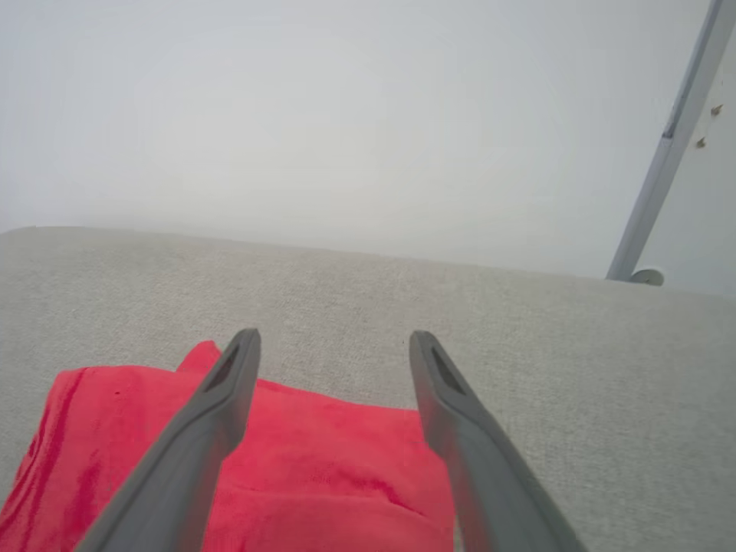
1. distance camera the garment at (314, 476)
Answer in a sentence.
In camera coordinates, the garment at (314, 476) has a depth of 6.5 in.
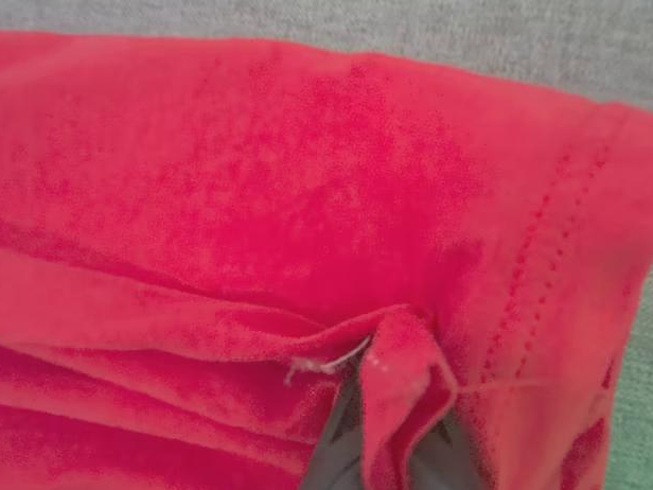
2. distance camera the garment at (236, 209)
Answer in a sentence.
In camera coordinates, the garment at (236, 209) has a depth of 4.3 in.
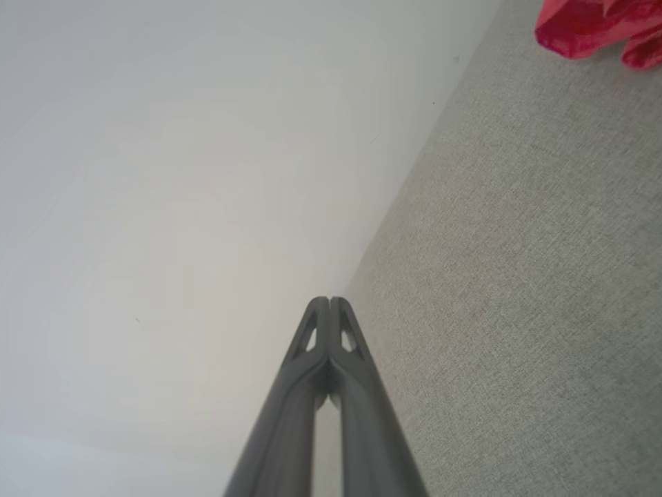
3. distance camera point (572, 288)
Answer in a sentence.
In camera coordinates, point (572, 288) has a depth of 6.3 in.
